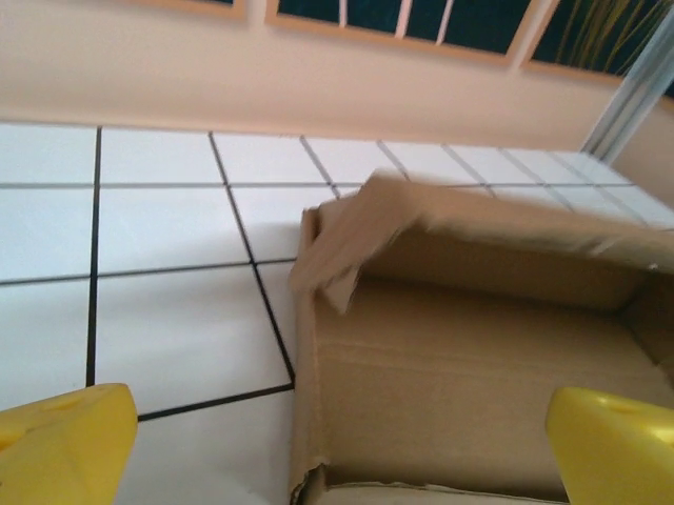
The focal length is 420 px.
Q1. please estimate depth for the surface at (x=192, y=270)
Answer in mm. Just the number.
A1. 276

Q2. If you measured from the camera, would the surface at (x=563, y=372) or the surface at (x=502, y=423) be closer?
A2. surface at (x=502, y=423)

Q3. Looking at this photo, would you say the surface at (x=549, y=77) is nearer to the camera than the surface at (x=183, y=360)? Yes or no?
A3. no

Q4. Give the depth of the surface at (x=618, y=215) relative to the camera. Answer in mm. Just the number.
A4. 511

